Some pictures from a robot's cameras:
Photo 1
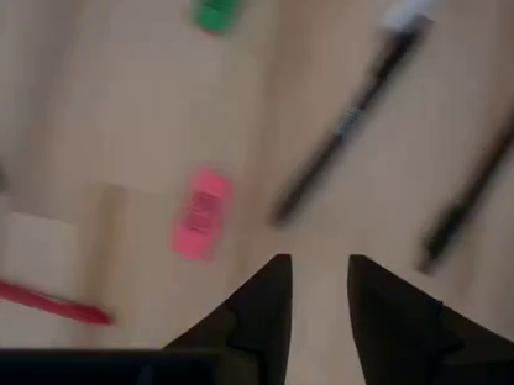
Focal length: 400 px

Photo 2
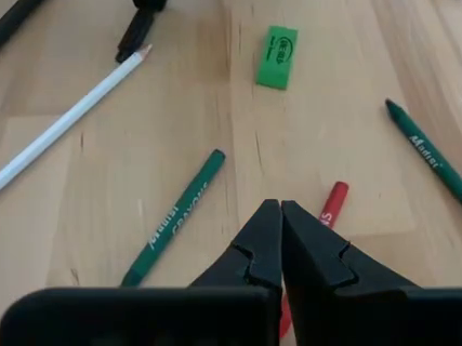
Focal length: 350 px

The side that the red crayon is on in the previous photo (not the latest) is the left.
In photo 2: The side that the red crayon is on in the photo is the right.
